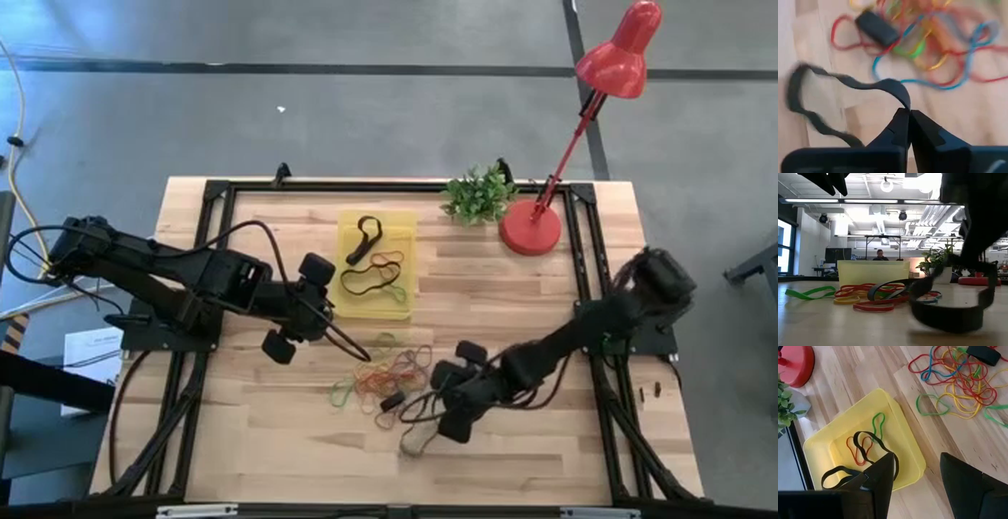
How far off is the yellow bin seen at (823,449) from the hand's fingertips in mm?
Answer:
~387 mm
